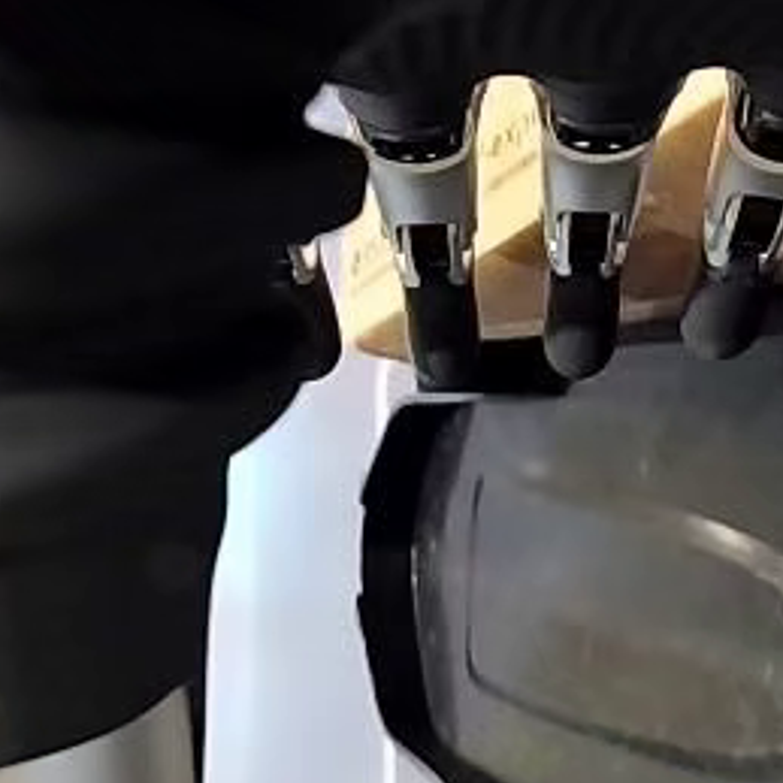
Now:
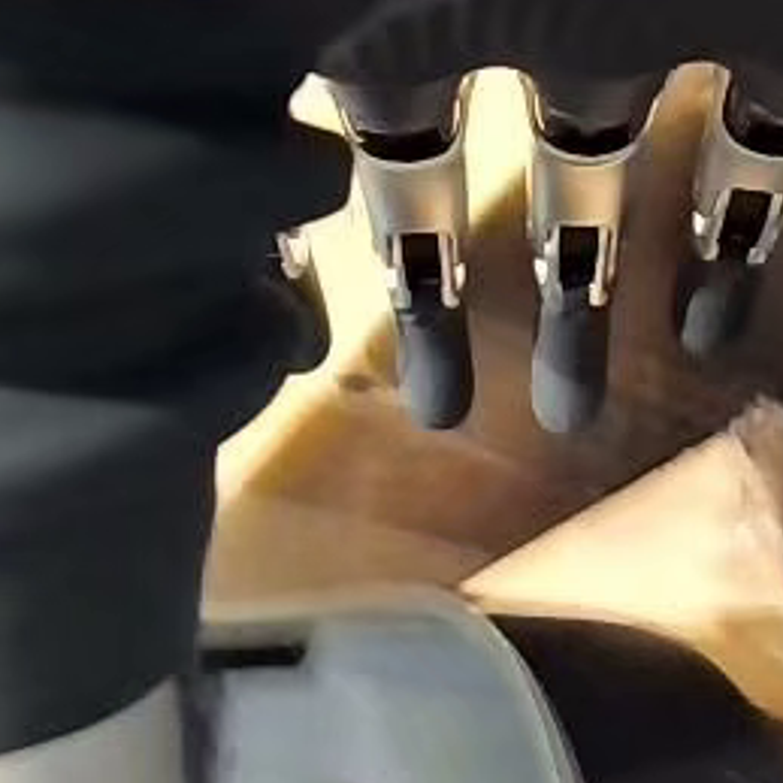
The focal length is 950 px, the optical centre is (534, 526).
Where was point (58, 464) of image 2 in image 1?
on the gripper
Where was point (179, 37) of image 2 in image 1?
on the gripper
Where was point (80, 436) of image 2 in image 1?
on the gripper
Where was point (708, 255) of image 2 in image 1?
on the gripper
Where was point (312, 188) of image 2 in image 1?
on the gripper
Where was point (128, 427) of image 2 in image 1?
on the gripper
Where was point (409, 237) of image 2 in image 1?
on the gripper
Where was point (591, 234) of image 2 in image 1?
on the gripper
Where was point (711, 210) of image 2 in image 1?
on the gripper
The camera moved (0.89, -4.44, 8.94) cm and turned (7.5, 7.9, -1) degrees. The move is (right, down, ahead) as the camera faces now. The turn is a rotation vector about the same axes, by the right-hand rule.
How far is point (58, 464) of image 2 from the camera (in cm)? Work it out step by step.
Same point in image 1: it moves with the camera, so can't triangulate
Depth by eye ≈ 5.3 cm
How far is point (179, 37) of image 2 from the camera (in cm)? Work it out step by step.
Same point in image 1: it moves with the camera, so can't triangulate
Depth by eye ≈ 4.8 cm
